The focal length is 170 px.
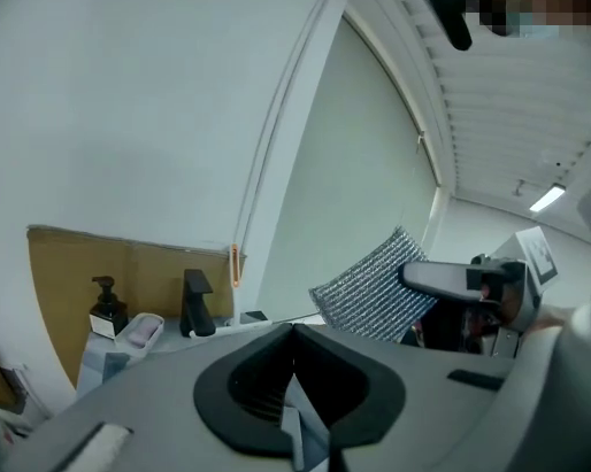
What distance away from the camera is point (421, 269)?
141 mm

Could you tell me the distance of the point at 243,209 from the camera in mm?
505

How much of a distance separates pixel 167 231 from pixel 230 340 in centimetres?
43.7

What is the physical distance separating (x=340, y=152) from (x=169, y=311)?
3.539 ft

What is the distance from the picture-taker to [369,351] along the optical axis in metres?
0.067

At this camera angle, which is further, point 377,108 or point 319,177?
point 377,108

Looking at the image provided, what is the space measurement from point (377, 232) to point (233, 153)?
1405 mm

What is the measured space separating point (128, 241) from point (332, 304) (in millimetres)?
466

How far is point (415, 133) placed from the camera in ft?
5.396

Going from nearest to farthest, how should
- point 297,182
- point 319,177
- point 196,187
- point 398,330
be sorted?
point 398,330 < point 196,187 < point 297,182 < point 319,177

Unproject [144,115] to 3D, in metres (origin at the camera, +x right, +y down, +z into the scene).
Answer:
(-0.350, -0.286, 0.276)

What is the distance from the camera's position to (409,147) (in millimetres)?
1597

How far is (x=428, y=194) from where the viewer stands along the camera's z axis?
251.7 cm

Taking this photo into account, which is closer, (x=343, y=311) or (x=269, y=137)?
(x=343, y=311)

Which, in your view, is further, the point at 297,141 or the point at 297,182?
the point at 297,182

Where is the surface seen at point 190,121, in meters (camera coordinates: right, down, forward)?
(-0.262, -0.292, 0.350)

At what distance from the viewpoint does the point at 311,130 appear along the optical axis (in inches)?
30.29

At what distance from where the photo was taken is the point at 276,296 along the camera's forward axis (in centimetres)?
91.9

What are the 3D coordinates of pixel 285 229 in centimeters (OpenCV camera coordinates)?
(-4.7, -3.4, 83.5)

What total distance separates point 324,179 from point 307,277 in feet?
1.897

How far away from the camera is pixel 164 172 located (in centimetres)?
35.0

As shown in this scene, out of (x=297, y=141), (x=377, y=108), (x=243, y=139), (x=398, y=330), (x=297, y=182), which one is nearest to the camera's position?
(x=398, y=330)

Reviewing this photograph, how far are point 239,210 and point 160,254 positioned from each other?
0.251 metres
